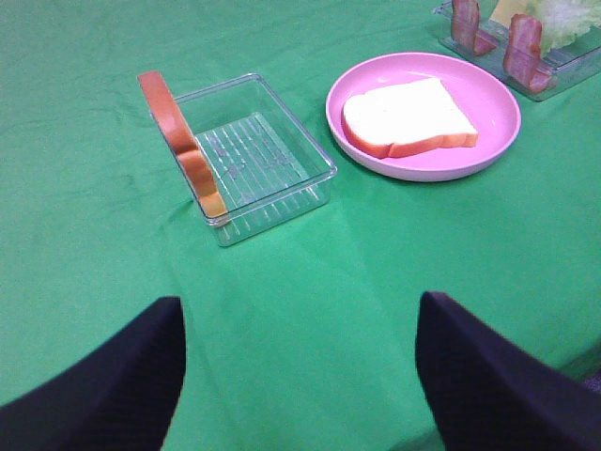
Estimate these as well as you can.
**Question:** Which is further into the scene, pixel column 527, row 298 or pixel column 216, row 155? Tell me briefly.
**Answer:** Pixel column 216, row 155.

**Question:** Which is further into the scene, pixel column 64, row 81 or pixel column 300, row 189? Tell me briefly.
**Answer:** Pixel column 64, row 81.

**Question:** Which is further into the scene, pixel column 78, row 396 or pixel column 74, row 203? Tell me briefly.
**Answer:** Pixel column 74, row 203.

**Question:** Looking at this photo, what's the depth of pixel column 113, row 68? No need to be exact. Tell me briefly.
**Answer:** Estimated at 0.66 meters.

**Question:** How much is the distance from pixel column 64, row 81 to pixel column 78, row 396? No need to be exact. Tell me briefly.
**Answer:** 0.67 meters or so.

